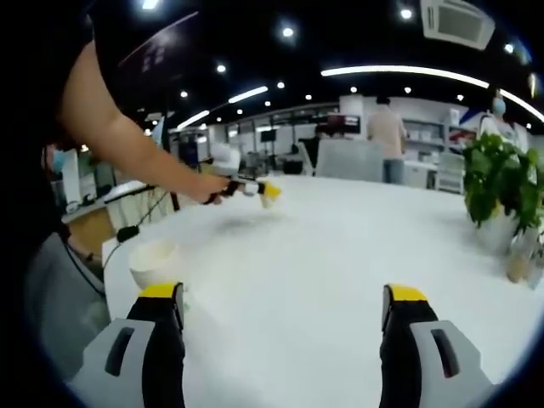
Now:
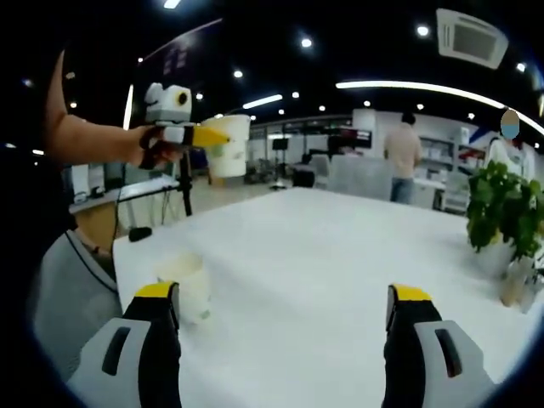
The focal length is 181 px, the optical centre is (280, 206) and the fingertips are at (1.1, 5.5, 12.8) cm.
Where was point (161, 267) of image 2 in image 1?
[135, 258]
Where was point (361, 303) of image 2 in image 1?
[357, 291]
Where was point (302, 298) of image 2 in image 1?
[293, 287]
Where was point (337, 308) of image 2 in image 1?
[330, 296]
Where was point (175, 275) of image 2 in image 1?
[147, 265]
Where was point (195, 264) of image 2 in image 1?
[166, 251]
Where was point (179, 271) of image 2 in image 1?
[151, 260]
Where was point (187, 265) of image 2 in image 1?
[159, 253]
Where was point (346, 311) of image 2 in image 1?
[340, 300]
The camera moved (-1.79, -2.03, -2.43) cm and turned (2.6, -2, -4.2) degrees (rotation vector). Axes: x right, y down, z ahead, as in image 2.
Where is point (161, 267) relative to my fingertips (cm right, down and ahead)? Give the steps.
Same point in image 1: (135, 258)
Lens distortion: too large to triangulate
Estimated depth ~ 19.1 cm
Right of the camera ~ -15.7 cm
Down from the camera ~ 8.0 cm
Offset = (right, down, depth) - fingertips = (-15.7, 8.0, 19.1) - (1.1, 5.5, 12.8) = (-16.8, 2.5, 6.3) cm
Would closing now pinch that exact spot? no
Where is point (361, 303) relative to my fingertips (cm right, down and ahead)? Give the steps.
Same point in image 1: (357, 291)
Lens distortion: too large to triangulate
Estimated depth ~ 26.0 cm
Right of the camera ~ 14.2 cm
Down from the camera ~ 17.1 cm
Offset = (right, down, depth) - fingertips = (14.2, 17.1, 26.0) - (1.1, 5.5, 12.8) = (13.1, 11.6, 13.2) cm
Would closing now pinch that exact spot? no
